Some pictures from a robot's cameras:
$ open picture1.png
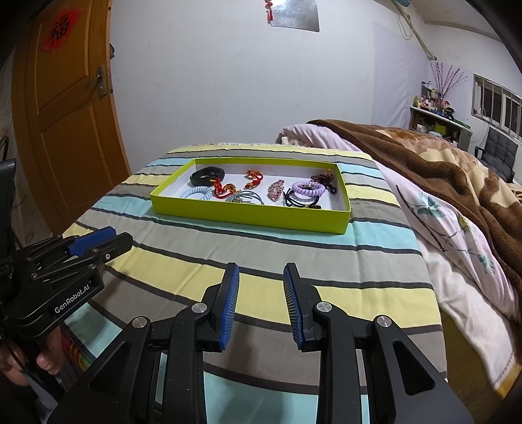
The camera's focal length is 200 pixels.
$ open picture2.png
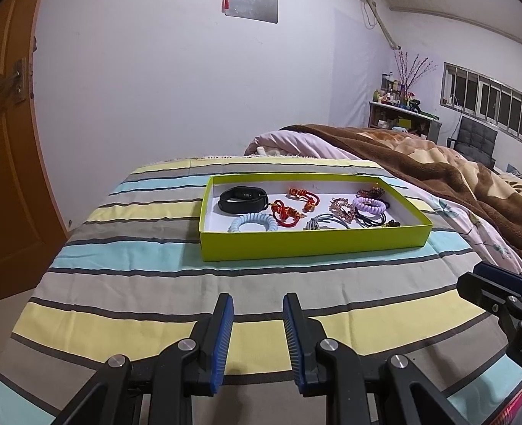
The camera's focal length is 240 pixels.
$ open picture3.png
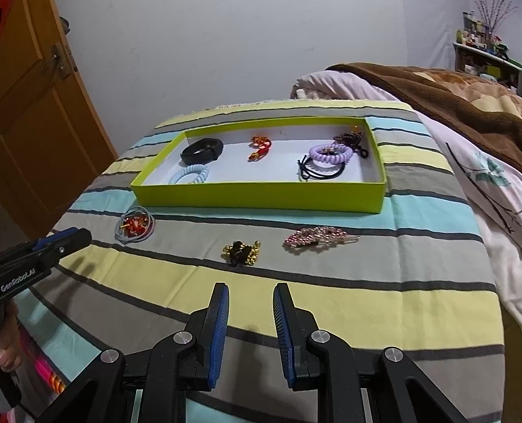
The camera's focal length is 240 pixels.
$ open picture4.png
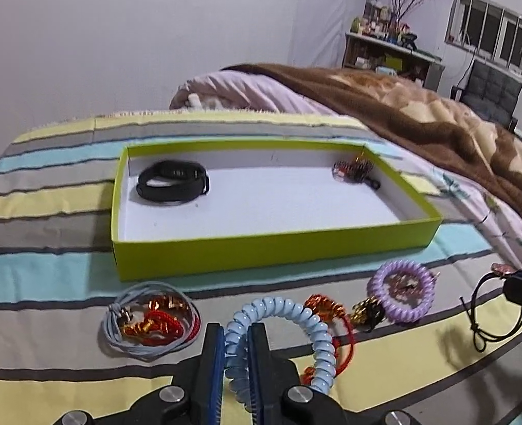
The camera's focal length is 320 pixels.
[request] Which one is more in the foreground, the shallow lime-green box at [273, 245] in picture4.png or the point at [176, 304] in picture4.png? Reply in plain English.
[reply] Pretty sure it's the point at [176, 304] in picture4.png.
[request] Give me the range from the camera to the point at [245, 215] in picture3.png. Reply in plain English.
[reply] Maybe 0.236 m.
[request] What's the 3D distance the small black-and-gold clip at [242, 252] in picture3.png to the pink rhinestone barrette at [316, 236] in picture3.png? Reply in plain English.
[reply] The distance is about 0.063 m.
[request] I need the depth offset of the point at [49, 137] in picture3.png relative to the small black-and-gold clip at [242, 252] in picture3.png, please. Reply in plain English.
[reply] By about 0.614 m.
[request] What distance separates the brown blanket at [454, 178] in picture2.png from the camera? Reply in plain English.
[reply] Roughly 0.585 m.
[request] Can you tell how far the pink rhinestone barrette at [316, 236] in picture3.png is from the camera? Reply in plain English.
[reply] It's about 0.197 m away.
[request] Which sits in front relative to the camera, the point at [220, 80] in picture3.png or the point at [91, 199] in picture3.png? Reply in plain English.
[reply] The point at [91, 199] in picture3.png, by the look of it.
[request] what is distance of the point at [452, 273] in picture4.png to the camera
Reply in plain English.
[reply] 0.253 m from the camera.
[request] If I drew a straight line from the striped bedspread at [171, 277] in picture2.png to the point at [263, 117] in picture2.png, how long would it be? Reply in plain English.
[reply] That's roughly 1.500 m.
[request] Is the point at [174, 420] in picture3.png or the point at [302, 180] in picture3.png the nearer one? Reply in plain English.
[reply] The point at [174, 420] in picture3.png is nearer the lens.
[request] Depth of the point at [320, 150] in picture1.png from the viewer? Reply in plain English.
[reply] Looks like 0.480 m.
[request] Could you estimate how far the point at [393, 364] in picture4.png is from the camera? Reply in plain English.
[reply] That's 0.172 m.
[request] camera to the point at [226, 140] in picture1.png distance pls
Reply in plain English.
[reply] It's 1.357 m away.
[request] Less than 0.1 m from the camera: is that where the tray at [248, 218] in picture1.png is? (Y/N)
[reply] N
